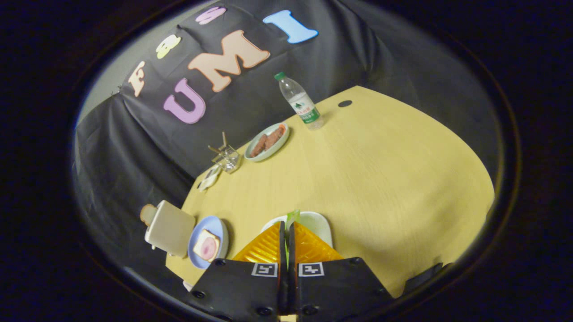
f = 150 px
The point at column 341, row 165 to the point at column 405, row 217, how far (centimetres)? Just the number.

18.6

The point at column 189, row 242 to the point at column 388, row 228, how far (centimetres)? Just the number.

54.6

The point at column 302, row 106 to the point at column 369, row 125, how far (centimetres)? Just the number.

20.1

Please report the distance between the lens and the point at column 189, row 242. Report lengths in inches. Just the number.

13.3

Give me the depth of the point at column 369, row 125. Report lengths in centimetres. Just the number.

34.0

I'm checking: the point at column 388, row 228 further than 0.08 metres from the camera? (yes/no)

yes

